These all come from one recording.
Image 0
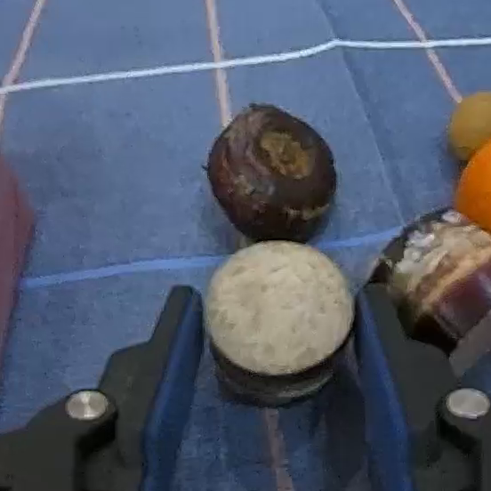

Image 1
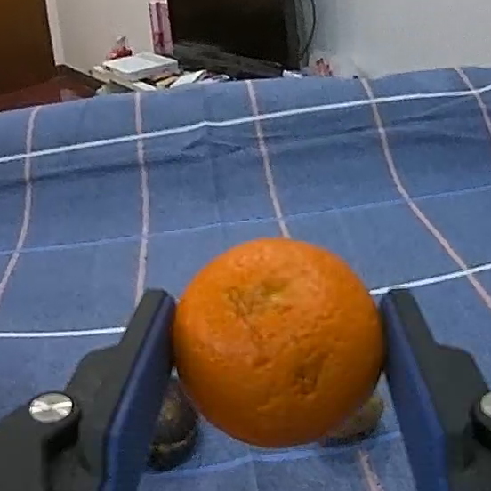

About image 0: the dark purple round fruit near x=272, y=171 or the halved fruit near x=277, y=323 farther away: The dark purple round fruit.
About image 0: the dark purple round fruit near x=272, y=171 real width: 3.9 cm.
